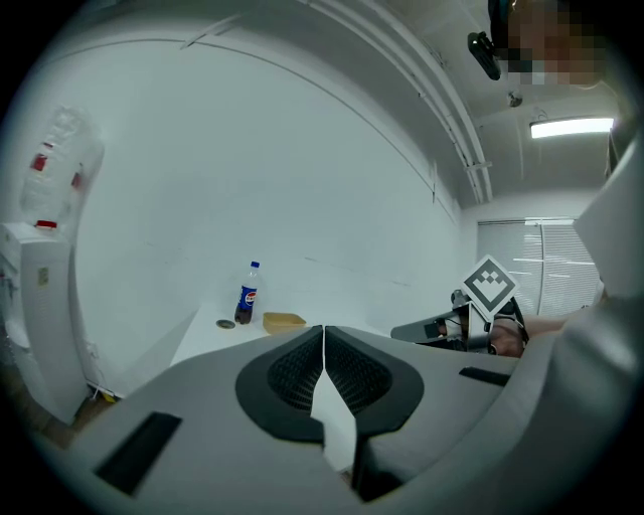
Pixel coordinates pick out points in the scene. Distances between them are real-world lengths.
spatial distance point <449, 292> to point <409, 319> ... 140.3 cm.
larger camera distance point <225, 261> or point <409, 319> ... Point <409, 319>.
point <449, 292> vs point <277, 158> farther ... Point <449, 292>.
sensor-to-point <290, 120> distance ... 64.7 cm.
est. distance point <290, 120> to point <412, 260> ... 141.0 cm.
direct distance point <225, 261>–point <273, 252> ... 20.3 cm.
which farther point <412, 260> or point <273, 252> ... Point <412, 260>.
